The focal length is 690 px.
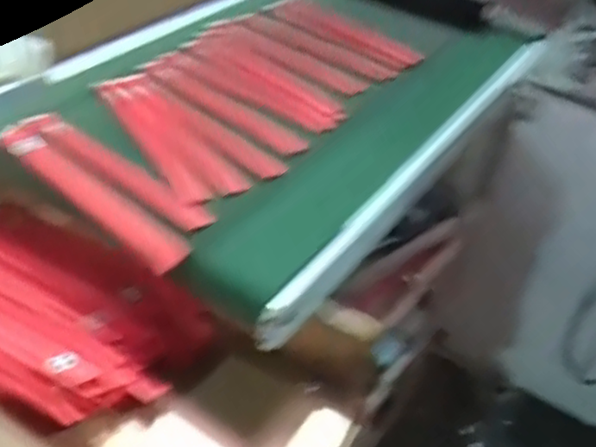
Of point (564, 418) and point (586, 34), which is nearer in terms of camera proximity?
point (586, 34)

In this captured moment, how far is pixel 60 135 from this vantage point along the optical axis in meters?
0.66

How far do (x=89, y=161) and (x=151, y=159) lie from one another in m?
0.06

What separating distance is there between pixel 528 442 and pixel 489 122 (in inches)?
22.78

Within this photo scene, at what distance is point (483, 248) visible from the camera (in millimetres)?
1063

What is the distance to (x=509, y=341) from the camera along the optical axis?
45.02 inches

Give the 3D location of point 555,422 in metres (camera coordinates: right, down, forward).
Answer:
(0.417, 0.322, 1.133)

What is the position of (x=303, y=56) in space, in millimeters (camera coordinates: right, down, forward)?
(6, -213, 882)

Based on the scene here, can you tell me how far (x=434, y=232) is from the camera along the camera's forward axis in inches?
37.12

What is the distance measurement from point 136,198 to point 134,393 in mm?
172

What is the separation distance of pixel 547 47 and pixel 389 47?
0.698 feet

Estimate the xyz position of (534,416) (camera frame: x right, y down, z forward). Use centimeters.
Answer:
(39.0, 31.9, 115.3)

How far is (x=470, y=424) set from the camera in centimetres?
120.6

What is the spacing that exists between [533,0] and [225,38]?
0.52 metres

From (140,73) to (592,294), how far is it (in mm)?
808

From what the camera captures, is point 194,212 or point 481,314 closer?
point 194,212

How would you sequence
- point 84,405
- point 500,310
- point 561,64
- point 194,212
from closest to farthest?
point 84,405
point 194,212
point 561,64
point 500,310

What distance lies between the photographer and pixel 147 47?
0.82 meters

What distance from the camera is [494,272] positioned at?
109.2cm

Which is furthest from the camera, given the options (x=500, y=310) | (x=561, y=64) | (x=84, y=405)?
(x=500, y=310)

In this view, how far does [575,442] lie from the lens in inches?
43.74

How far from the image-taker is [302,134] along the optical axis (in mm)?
746
